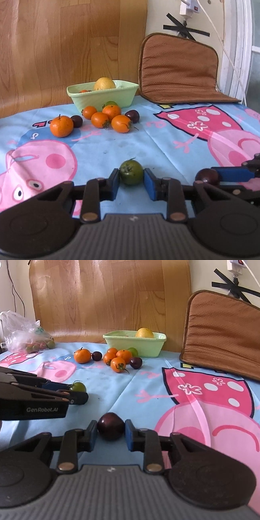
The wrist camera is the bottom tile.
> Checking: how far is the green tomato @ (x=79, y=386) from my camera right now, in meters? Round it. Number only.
0.21
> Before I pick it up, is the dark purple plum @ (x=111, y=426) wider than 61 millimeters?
no
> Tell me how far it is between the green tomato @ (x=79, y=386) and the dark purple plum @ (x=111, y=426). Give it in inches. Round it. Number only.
4
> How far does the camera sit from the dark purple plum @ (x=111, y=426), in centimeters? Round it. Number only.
13
